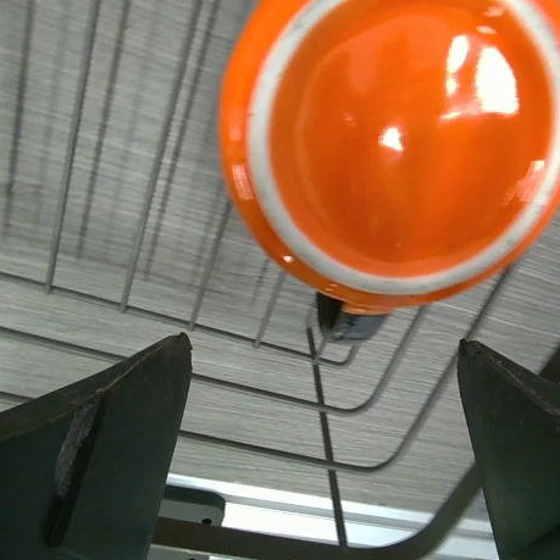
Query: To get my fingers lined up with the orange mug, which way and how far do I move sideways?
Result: 0.019 m right.
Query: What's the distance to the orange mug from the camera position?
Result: 0.105 m.
